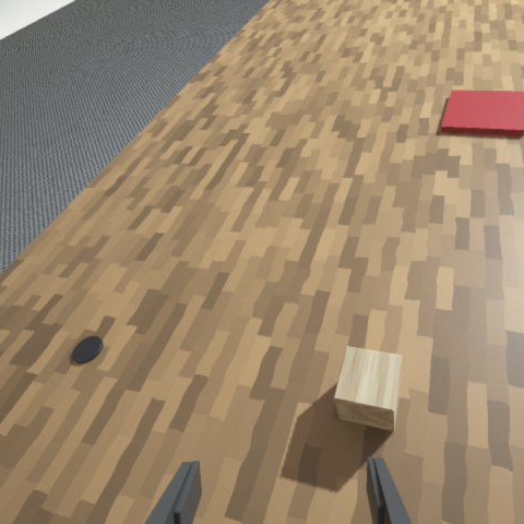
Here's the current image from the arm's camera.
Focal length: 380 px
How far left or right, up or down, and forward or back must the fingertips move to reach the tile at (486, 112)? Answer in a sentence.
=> The TCP reaches the tile at (486, 112) after a tool-frame translation of 181 millimeters to the right, 175 millimeters up and 251 millimeters forward.
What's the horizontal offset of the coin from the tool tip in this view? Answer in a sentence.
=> The lateral offset of the coin from the gripper fingertips is 138 millimeters to the left.
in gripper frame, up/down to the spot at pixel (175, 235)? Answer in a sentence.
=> Measured in the wrist cam image, the spot at pixel (175, 235)'s vertical distance from the end effector's aim line is 68 millimeters up.
